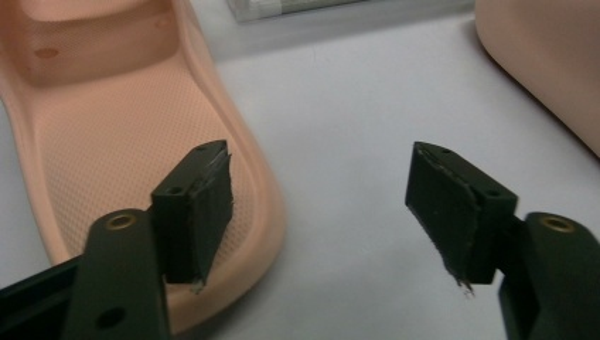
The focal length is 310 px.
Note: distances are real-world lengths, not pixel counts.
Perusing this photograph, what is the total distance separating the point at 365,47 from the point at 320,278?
0.167m

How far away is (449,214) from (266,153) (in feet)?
0.334

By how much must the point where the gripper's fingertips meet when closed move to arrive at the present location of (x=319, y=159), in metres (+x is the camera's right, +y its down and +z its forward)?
(0.005, -0.001, 0.056)

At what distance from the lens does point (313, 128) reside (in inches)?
6.92

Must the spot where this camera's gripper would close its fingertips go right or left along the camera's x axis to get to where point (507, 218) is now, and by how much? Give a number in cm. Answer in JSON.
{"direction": "right", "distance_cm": 4.4}

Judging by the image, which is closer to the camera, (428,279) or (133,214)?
(133,214)

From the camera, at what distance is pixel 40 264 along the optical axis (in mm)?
127

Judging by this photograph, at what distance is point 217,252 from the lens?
0.102 meters

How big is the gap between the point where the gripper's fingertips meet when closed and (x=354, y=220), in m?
0.052

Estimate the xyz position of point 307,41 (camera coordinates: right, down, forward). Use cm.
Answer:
(0.5, -9.2, 22.1)

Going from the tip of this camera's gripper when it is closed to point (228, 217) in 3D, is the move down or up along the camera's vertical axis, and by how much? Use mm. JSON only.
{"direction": "down", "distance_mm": 21}

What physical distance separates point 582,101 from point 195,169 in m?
0.210

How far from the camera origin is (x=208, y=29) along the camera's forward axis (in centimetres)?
22.2

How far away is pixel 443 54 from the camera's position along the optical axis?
222mm

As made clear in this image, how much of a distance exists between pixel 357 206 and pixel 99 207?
10.9 cm

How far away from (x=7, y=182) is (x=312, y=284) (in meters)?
0.152

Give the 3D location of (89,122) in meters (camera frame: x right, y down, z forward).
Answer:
(-0.096, -0.022, 0.139)

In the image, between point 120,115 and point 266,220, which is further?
point 120,115

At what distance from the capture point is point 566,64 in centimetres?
17.4

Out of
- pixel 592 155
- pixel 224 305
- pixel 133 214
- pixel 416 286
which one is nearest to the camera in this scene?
pixel 133 214

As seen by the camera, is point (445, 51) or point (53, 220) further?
point (445, 51)

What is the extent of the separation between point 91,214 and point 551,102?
24.9 cm

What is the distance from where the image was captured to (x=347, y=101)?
0.622 feet

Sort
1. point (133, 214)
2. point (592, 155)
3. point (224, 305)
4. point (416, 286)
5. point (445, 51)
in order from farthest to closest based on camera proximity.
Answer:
point (445, 51) > point (592, 155) > point (416, 286) > point (224, 305) > point (133, 214)

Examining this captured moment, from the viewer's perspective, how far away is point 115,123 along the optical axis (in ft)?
0.454

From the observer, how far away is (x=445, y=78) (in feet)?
0.679

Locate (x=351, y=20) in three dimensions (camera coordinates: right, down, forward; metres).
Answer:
(0.040, -0.117, 0.239)
